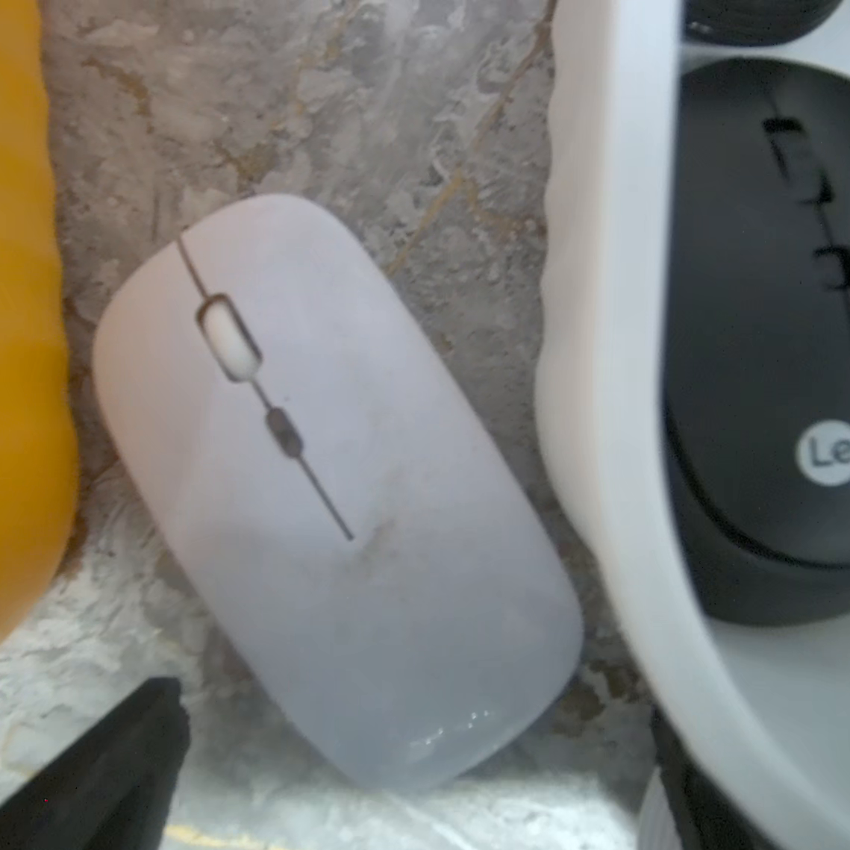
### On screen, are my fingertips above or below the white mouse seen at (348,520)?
below

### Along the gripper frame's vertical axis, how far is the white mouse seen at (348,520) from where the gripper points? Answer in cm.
2.6 centimetres up

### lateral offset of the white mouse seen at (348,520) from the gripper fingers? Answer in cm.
1.5 centimetres left

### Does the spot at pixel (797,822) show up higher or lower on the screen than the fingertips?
lower

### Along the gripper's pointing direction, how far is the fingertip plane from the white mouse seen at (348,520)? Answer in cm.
roughly 2.1 centimetres

